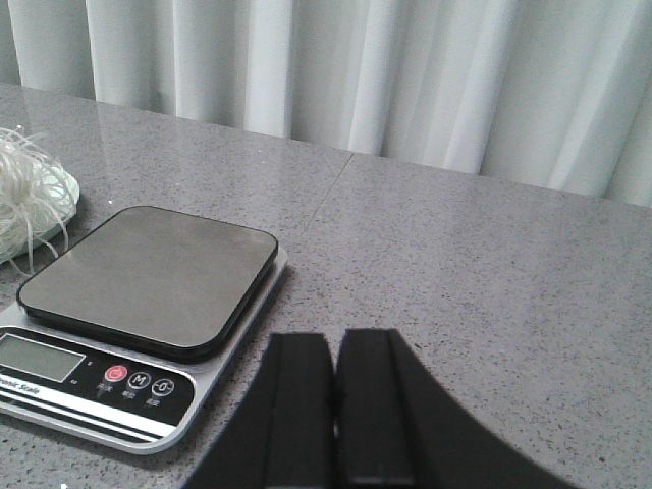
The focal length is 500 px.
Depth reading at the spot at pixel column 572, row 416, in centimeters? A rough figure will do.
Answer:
32
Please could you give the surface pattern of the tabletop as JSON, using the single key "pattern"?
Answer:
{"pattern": "speckled"}
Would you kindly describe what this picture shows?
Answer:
A digital scale sits on a speckled grey surface beside a pale dish of white, noodle-like strands, with a light ridged backdrop behind and dark gripper fingers at the bottom.
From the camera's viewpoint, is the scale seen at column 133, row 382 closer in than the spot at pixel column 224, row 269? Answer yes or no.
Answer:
Yes.
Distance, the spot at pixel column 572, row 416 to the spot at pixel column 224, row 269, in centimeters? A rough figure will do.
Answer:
25
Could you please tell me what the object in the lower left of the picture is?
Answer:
A digital scale
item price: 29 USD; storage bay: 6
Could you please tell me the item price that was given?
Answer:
The item price is 29 USD.
